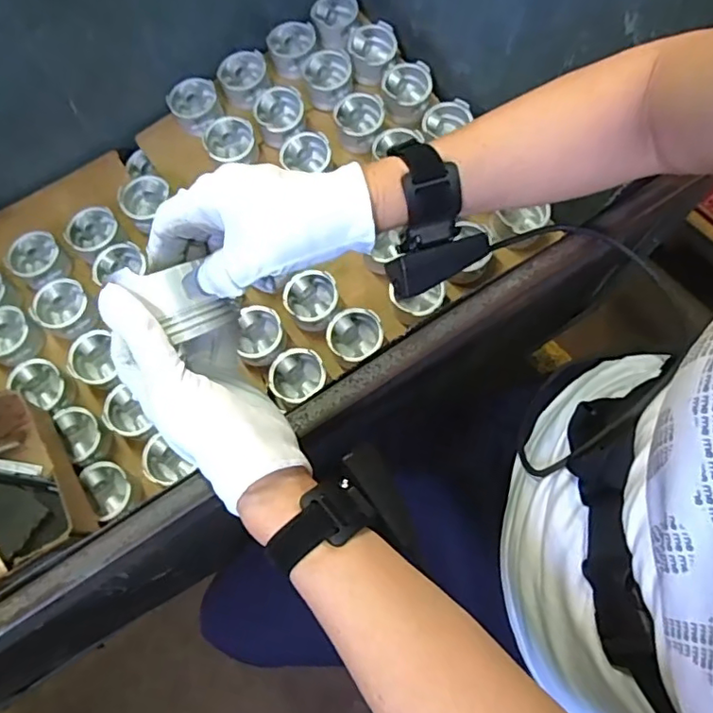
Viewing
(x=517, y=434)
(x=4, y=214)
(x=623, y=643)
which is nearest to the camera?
(x=623, y=643)

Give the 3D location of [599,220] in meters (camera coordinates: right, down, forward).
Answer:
(0.180, -0.099, 0.434)

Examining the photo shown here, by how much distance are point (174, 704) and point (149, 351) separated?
880 mm

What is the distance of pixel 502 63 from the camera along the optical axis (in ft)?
2.631

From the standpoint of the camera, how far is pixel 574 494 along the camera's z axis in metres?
0.364

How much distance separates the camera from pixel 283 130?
2.952 feet

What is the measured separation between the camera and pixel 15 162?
34.76 inches

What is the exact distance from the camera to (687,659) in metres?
0.215

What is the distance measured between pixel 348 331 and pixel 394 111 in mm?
372

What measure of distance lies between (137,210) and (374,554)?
0.754m

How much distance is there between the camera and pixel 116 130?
93.6 cm

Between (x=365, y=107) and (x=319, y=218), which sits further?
(x=365, y=107)

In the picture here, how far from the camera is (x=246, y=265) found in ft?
1.143

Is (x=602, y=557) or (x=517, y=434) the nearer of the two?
(x=602, y=557)

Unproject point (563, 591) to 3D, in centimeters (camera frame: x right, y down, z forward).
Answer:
(12.9, 14.9, 34.8)

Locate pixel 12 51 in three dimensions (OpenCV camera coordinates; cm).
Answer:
(-45.7, -39.9, 76.7)

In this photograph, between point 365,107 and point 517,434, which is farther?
point 365,107

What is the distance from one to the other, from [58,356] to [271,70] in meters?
0.573

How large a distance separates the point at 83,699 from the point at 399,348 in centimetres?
93.2

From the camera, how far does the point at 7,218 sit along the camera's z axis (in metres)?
0.910

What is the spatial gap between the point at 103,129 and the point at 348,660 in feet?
2.998

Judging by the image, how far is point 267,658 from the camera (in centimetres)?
51.3

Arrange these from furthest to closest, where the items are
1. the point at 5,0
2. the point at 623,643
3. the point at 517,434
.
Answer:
the point at 5,0 → the point at 517,434 → the point at 623,643
